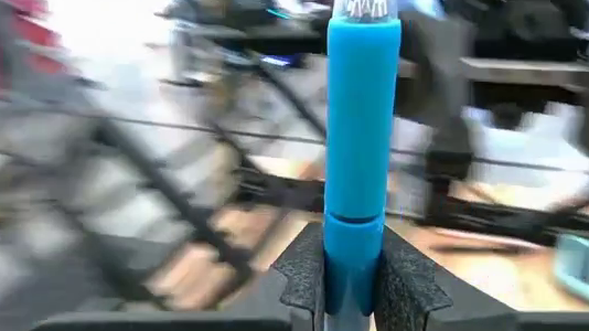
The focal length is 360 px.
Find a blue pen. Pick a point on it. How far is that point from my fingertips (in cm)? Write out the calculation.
Where the fingertips would meet: pixel (348, 240), depth ~ 11.0 cm
Blue pen: pixel (364, 24), depth ~ 6.5 cm
Forward = object depth - fingertip depth = 6.5 - 11.0 = -4.5 cm
Right of the fingertips ~ -0.1 cm
Down from the fingertips ~ -4.7 cm
Straight-line distance = sqrt(forward**2 + right**2 + down**2) = sqrt((-4.5)**2 + (-0.1)**2 + (-4.7)**2) = 6.5 cm
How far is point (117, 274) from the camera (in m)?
0.386
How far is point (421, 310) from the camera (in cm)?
6.1
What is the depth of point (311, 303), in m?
0.061
